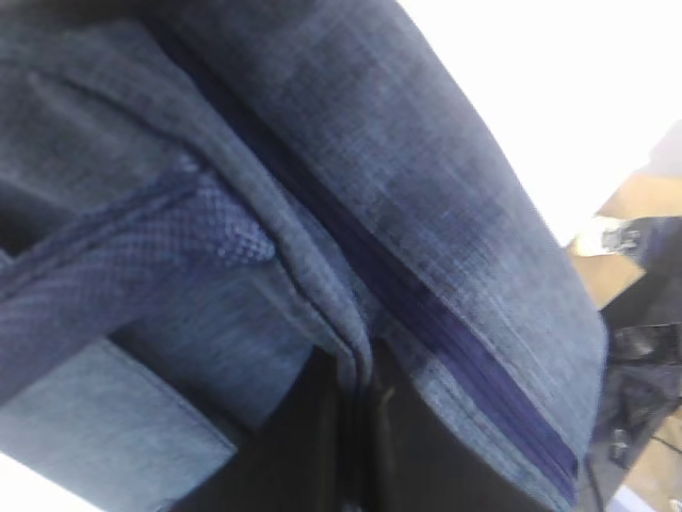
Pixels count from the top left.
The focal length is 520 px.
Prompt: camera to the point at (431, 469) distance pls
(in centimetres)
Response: 7 centimetres.

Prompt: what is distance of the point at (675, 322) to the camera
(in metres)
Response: 0.48 metres.

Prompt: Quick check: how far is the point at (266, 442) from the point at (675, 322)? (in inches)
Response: 20 inches.

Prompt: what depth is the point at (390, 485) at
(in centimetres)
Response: 7 centimetres.

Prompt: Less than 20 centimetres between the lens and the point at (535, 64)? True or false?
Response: False.

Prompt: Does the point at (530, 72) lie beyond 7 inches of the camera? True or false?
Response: True.

